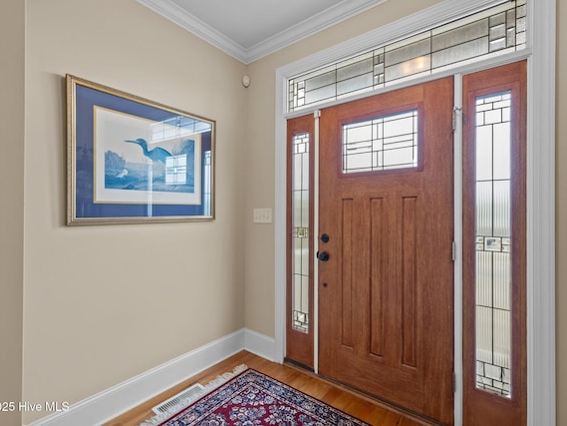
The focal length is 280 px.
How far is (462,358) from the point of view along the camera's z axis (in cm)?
159

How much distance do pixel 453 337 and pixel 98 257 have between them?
2.19 metres

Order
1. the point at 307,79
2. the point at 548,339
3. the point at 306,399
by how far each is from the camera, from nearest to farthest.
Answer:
the point at 548,339, the point at 306,399, the point at 307,79

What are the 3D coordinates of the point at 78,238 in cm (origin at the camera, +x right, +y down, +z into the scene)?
(-119, 15, 171)

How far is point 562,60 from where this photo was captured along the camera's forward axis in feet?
4.32

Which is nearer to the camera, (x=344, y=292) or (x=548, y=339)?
(x=548, y=339)

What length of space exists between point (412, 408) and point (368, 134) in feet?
5.98

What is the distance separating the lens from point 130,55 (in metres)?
1.94

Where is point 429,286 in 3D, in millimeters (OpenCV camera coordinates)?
(905, 454, 1700)

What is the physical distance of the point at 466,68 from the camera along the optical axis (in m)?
1.56

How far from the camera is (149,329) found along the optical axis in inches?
80.7

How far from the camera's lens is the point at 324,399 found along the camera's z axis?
1.94 m

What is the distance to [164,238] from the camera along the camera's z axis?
6.98 ft

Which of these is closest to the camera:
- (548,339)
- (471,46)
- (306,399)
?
(548,339)

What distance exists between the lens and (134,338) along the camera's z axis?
196 cm

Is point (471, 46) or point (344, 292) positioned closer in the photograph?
point (471, 46)

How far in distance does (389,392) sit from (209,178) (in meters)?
2.06

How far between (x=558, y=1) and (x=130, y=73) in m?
2.44

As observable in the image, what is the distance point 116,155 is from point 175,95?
2.21 ft

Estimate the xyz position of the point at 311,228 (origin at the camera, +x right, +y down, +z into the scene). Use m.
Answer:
(0.23, 0.13, 2.27)

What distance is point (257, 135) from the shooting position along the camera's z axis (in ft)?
8.70

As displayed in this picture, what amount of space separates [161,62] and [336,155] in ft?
4.73
